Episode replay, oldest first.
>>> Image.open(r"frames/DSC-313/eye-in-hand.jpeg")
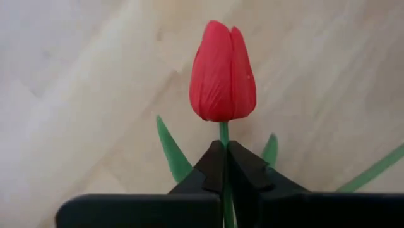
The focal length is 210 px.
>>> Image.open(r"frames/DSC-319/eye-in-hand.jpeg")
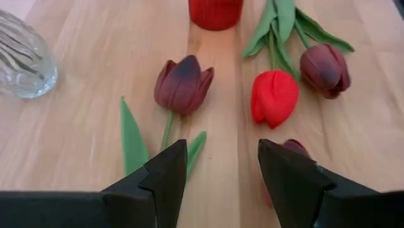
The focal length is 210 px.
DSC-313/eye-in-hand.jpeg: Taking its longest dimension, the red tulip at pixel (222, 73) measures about 5 centimetres.
